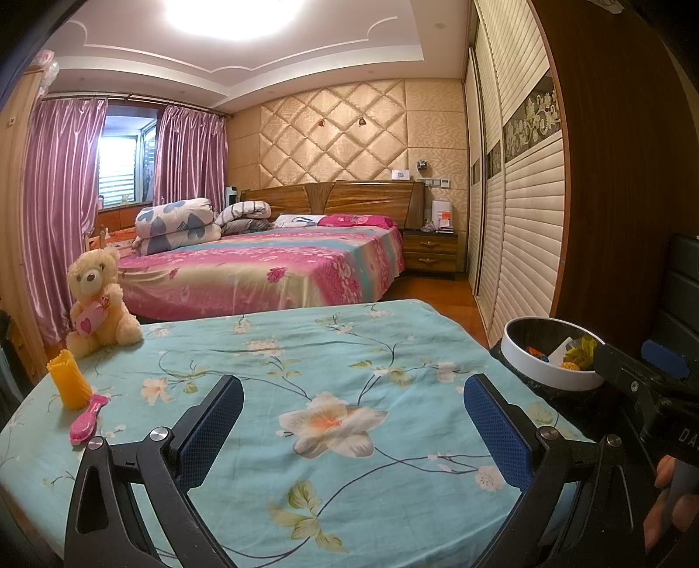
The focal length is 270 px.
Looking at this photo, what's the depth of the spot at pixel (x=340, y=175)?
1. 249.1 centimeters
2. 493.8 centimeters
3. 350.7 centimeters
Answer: 1
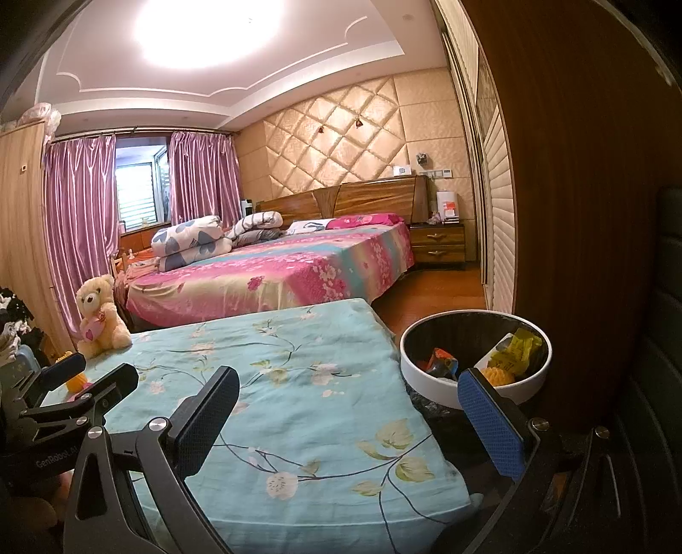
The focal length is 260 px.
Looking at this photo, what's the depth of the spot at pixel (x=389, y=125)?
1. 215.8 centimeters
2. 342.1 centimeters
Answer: 1
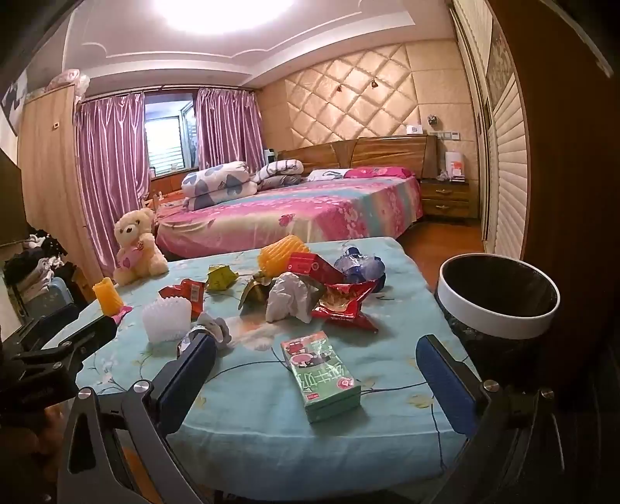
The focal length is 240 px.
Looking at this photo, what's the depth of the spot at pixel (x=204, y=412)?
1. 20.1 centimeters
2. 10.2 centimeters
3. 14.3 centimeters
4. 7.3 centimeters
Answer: 1
